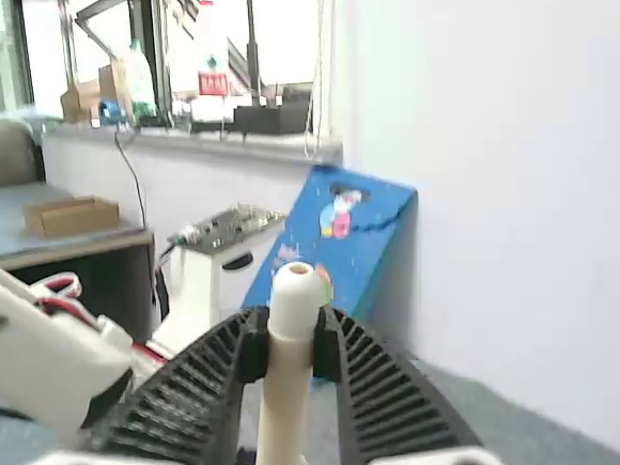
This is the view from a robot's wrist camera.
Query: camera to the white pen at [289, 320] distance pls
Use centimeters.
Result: approximately 11.9 cm
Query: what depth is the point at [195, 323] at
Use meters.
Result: approximately 0.209 m
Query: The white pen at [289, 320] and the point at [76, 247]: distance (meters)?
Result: approximately 1.558 m
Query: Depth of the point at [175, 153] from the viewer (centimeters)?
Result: approximately 127.2 cm
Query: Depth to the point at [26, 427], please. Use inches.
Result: approximately 20.5 in
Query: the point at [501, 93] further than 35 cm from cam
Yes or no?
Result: yes
